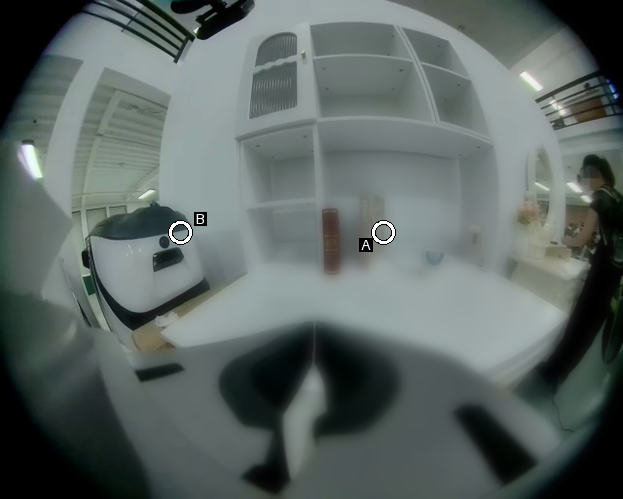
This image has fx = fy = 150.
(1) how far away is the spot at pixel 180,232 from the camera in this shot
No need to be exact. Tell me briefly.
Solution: Depth: 59cm.
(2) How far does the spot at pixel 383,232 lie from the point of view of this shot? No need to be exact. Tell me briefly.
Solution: About 63cm from the camera.
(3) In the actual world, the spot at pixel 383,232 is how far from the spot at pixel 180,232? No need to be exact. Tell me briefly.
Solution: 100cm
